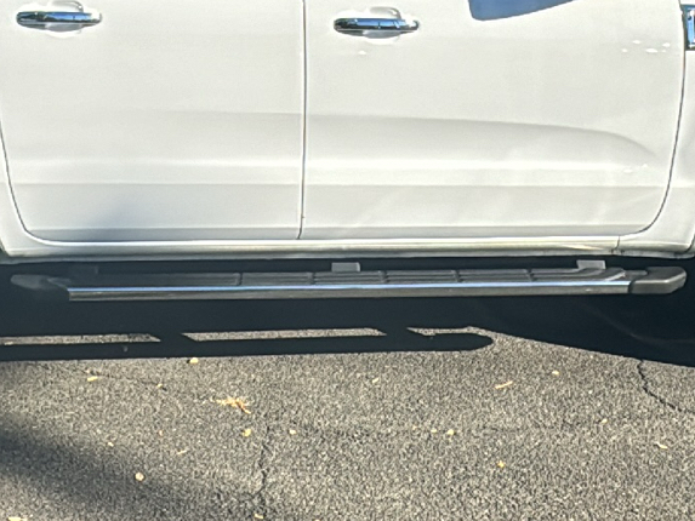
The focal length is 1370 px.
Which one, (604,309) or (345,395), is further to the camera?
(604,309)

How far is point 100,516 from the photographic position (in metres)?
3.81

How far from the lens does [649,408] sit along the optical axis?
15.1 ft

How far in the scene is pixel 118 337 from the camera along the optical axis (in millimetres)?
5316

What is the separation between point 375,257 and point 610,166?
837mm

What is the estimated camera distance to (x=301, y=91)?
4.37 m

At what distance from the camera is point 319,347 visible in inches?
204

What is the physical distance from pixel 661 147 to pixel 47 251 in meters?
2.06

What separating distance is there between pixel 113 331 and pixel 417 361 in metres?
1.24

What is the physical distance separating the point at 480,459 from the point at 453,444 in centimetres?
14

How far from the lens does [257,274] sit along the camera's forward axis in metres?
4.53

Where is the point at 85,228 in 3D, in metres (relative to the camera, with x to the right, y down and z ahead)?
(-0.86, -0.11, 4.48)

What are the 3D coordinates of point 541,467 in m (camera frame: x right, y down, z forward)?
(0.57, 0.61, 4.14)

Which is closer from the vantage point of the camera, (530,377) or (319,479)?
(319,479)

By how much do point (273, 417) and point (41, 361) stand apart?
1045mm

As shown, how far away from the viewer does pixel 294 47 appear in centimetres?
433

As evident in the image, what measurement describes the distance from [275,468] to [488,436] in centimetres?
69

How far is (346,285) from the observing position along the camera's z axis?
449 cm

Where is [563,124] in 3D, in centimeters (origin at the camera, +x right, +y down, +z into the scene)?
(71, -45, 450)

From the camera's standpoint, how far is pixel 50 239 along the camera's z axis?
4494 millimetres
